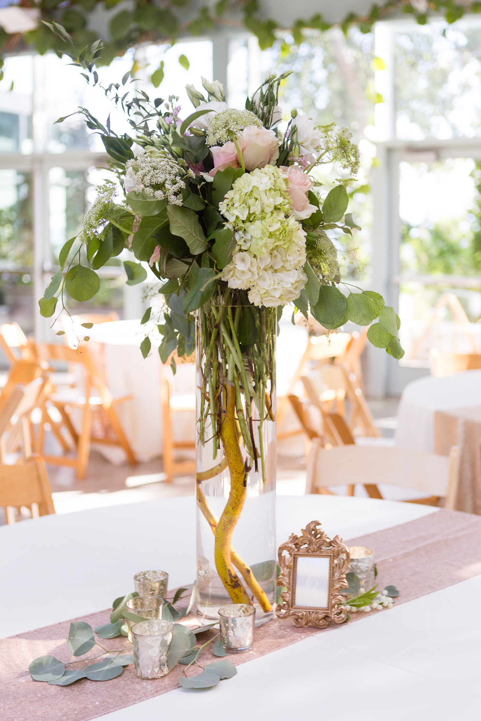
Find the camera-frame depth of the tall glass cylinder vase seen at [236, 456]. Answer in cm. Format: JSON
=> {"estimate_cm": 176}
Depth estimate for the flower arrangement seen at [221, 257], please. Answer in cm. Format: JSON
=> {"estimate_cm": 164}
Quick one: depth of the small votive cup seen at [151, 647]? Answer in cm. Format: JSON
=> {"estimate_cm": 163}
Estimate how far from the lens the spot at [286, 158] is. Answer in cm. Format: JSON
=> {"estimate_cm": 173}
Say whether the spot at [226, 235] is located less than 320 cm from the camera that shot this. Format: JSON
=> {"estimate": true}
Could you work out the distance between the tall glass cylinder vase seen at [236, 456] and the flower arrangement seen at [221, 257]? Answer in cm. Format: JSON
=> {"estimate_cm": 32}
